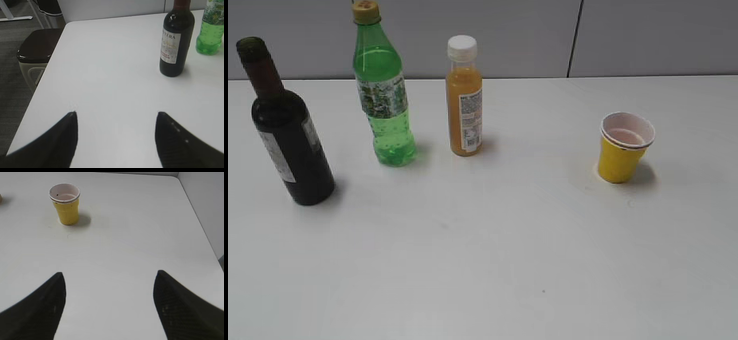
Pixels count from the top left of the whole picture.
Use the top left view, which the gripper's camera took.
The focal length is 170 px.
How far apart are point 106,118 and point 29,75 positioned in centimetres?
80.2

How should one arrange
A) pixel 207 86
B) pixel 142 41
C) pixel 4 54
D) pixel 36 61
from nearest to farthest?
pixel 207 86 < pixel 142 41 < pixel 36 61 < pixel 4 54

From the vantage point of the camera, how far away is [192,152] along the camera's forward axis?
0.072m

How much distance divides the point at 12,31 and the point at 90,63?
200.4 cm

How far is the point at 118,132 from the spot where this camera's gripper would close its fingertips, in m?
0.267

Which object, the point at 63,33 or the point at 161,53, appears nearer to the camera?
the point at 161,53

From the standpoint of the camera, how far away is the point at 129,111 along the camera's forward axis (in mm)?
404

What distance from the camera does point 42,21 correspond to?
6.151ft

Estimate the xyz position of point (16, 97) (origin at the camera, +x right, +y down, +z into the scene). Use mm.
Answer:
(-774, 148, 1386)

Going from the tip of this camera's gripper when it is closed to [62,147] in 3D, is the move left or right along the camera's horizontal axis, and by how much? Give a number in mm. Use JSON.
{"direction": "left", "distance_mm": 28}

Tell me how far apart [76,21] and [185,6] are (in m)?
0.482

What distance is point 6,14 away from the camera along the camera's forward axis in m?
2.209

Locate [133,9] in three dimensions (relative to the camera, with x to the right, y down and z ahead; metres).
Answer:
(0.076, -0.267, 0.662)

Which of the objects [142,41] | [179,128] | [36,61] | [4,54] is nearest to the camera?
[179,128]

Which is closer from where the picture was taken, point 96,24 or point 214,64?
point 214,64

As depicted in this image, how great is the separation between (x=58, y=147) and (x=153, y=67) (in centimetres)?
43.6

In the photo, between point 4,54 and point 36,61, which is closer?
point 36,61

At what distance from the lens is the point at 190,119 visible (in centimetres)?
37.6

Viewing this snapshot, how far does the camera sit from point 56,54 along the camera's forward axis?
0.581 meters

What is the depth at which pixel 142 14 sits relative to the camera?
0.678 metres

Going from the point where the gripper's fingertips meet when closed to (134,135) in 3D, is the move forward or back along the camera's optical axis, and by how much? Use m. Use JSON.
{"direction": "forward", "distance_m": 0.245}

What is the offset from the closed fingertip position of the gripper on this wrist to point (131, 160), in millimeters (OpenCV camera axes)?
(33, 125, 212)

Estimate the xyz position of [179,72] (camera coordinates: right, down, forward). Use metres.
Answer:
(0.174, -0.016, 0.453)

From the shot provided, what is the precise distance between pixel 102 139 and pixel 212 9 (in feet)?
1.285

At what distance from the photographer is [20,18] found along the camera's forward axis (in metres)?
2.244

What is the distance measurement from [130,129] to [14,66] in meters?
1.612

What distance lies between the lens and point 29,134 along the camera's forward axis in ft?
1.292
